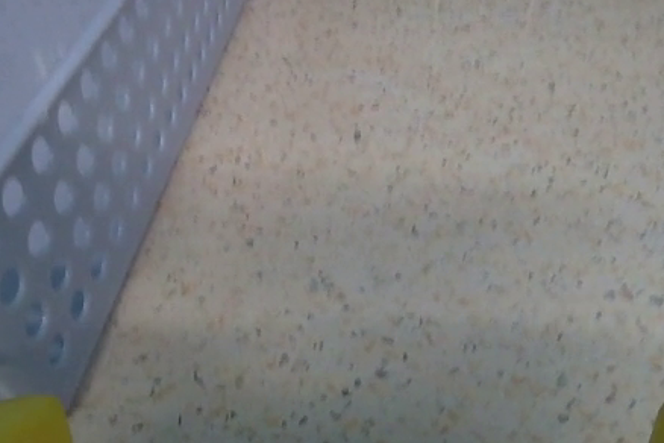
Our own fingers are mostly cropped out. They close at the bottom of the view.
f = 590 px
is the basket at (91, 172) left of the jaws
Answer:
yep
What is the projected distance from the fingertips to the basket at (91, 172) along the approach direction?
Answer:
In the gripper's forward direction, the gap from the tips to the basket at (91, 172) measures 8.6 centimeters.
